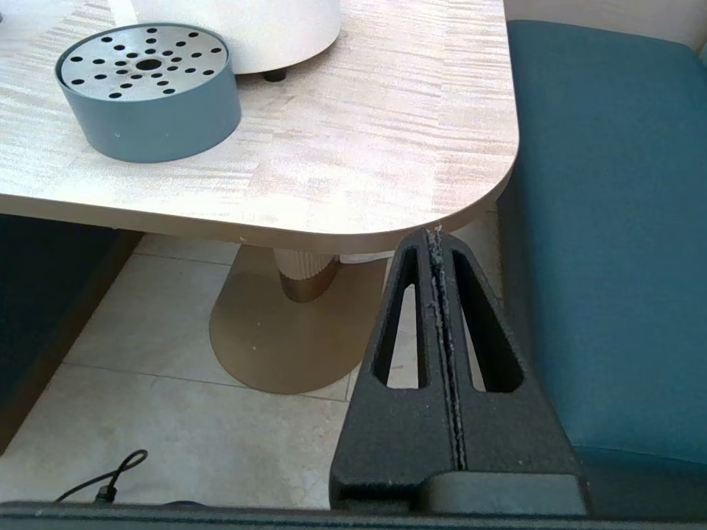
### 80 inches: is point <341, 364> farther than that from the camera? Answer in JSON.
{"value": false}

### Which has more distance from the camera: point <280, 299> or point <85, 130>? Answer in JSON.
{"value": "point <280, 299>"}

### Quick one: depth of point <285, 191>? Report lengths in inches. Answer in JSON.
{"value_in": 12.8}

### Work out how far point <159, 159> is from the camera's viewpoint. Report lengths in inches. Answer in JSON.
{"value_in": 13.5}

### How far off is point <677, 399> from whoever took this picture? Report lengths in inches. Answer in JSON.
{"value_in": 21.0}

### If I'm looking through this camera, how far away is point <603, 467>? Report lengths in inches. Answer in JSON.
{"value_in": 21.7}

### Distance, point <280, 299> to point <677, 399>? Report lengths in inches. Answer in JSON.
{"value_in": 32.7}

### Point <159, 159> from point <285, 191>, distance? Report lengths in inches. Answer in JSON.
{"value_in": 3.8}

